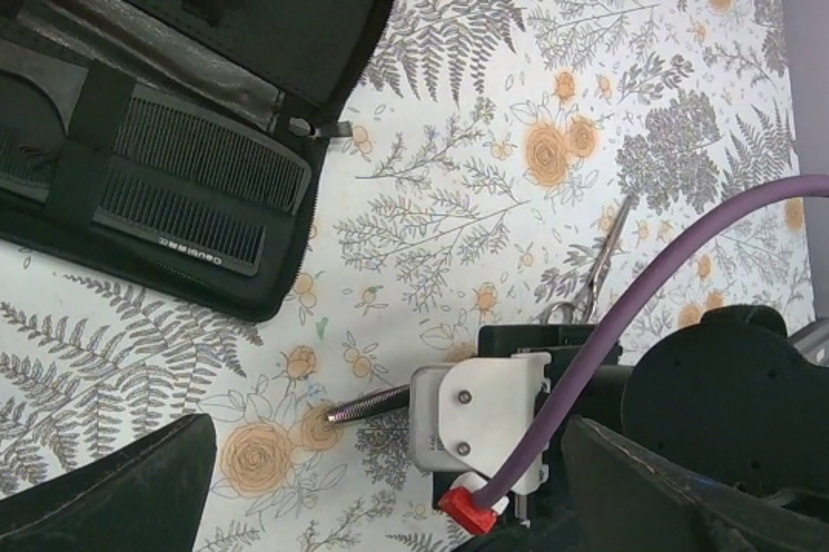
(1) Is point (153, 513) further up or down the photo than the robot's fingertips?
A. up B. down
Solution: B
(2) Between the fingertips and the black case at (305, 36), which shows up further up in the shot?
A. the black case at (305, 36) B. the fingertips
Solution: A
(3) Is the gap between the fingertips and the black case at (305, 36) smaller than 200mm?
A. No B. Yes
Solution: A
